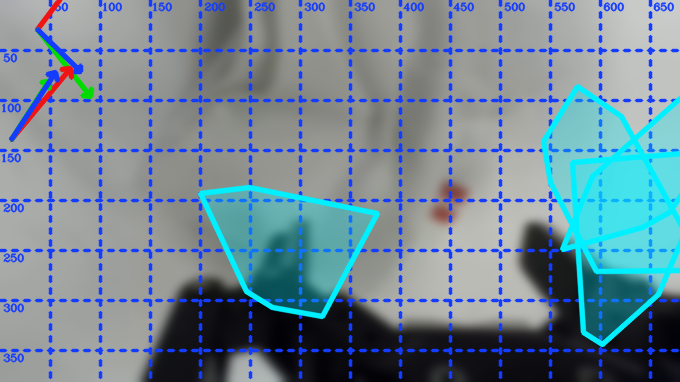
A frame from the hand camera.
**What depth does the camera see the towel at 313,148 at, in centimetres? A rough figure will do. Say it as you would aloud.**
Twenty-one centimetres

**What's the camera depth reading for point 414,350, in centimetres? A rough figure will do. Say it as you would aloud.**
Eight centimetres

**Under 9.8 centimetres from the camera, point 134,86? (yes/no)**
No

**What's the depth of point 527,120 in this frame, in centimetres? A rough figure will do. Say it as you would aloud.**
Twenty-three centimetres

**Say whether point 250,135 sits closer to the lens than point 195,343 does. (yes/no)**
No

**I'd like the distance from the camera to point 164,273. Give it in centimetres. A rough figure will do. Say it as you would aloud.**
Twenty-three centimetres

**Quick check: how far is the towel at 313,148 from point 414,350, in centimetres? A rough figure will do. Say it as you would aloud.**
Fifteen centimetres

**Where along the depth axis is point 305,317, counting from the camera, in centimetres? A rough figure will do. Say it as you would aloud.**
Nine centimetres

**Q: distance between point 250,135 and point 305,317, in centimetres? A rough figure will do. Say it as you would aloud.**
Thirteen centimetres

